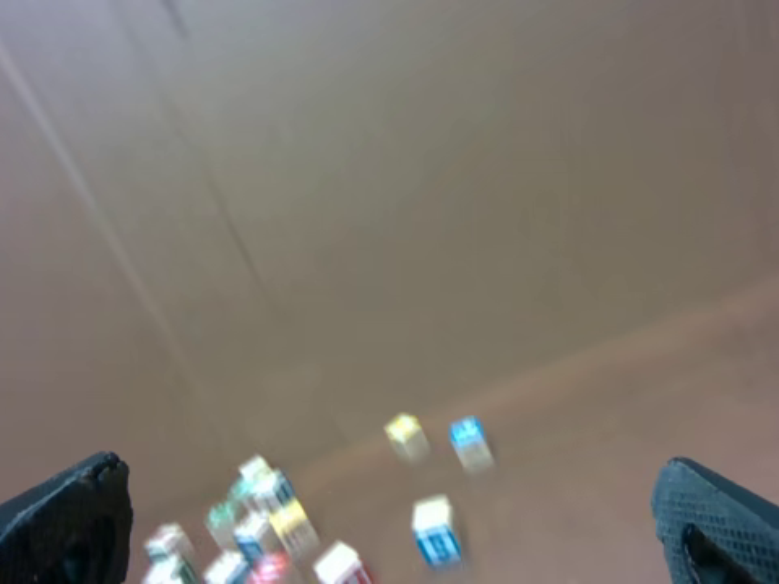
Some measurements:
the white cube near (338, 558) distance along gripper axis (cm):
21.3
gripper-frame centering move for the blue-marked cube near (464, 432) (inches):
right: 2.2, down: 10.3
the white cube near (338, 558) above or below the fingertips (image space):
below
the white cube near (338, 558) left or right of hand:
left
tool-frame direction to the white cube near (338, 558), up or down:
down
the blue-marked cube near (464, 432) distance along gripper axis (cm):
32.8
